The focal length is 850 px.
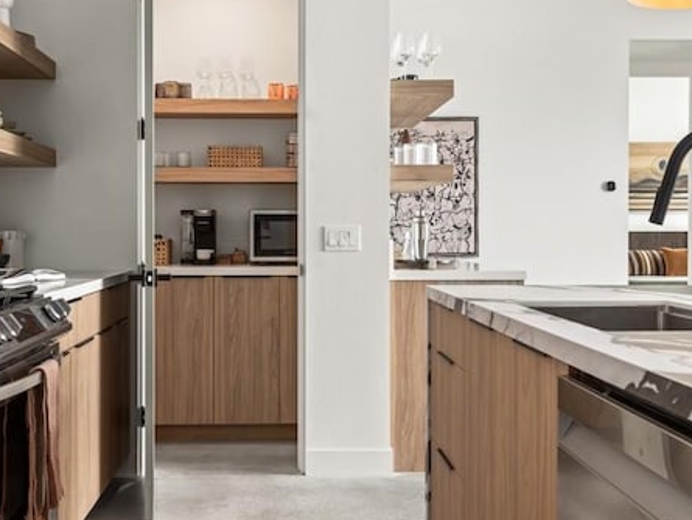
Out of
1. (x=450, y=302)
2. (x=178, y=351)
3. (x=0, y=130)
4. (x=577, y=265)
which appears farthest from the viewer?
(x=577, y=265)

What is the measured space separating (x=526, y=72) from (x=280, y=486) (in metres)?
3.92

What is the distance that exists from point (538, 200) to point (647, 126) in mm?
3498

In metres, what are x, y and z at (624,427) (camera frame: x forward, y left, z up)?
(1.13, -0.36, -0.22)

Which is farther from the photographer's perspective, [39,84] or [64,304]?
[39,84]

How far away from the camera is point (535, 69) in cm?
638

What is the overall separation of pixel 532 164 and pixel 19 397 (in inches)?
196

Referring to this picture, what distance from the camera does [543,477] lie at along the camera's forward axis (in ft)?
5.08

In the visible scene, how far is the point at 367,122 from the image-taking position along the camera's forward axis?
3860mm

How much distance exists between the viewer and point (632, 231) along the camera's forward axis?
8816 mm

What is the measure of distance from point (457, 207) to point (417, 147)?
6.78 feet

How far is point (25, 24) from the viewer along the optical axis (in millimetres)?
3702

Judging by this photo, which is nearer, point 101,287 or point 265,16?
point 101,287

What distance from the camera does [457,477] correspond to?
2332 mm

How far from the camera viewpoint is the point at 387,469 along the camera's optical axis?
153 inches

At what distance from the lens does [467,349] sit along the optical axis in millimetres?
2186

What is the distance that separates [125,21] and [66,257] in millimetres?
1093

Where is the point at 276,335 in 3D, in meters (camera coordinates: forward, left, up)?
(4.58, 0.38, -0.41)

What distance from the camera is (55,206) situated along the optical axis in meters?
3.75

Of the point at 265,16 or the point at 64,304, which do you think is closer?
the point at 64,304

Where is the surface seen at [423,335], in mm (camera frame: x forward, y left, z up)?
(3929, -355, -345)

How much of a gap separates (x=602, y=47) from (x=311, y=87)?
3401 mm

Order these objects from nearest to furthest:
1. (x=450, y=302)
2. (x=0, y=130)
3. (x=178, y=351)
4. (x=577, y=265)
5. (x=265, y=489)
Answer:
(x=450, y=302)
(x=0, y=130)
(x=265, y=489)
(x=178, y=351)
(x=577, y=265)
